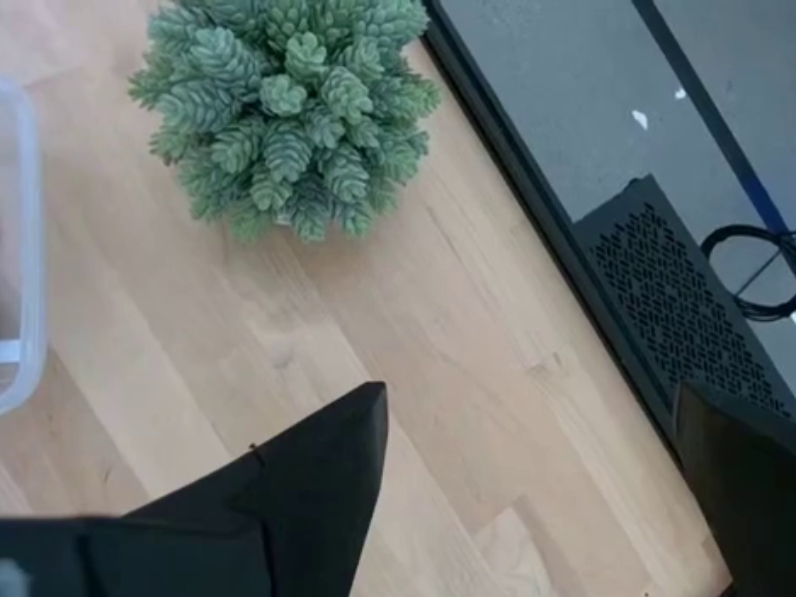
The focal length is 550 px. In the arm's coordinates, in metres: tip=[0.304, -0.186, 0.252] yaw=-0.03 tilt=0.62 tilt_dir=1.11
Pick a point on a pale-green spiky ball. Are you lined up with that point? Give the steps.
Pale-green spiky ball: pixel (279, 84)
Where the gripper would land if lowered straight down: (378, 414)
Error right in the image: about -0.063 m
Error up in the image: about 0.136 m
Image right, in the arm's axes = (cos(yaw), sin(yaw)) = (cos(-0.03), sin(-0.03)) = (1.000, -0.030)
Image up, in the arm's axes = (-sin(yaw), cos(yaw)) = (0.030, 1.000)
Move = error right * image right + error up * image up = -0.063 * (1.000, -0.030) + 0.136 * (0.030, 1.000) = (-0.059, 0.138) m
Goal = tip + move = (0.304, -0.186) + (-0.059, 0.138) = (0.245, -0.048) m
Length of the move = sqrt((-0.059)^2 + 0.138^2) = 0.150 m
Lined up (within 0.02 m)? 0.150 >= 0.02, so no
